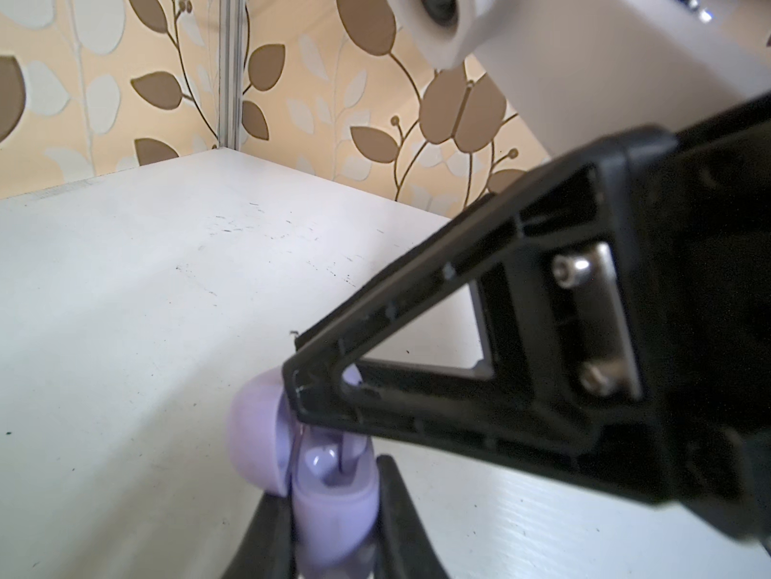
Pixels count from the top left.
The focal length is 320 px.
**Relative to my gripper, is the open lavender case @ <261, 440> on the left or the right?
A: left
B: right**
A

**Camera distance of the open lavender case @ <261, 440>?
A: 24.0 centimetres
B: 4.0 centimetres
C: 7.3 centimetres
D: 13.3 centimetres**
C

